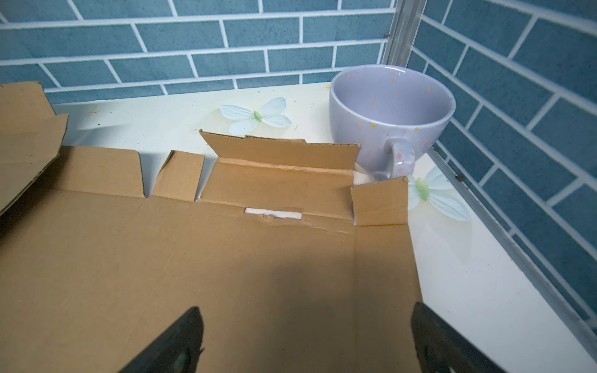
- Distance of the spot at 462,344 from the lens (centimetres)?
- 6.9 cm
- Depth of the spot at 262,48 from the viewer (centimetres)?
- 36.3 cm
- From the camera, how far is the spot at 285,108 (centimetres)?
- 33.5 cm
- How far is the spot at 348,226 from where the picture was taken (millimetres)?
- 201 mm
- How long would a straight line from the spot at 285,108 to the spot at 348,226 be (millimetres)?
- 218 mm
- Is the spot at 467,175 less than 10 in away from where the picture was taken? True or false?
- false
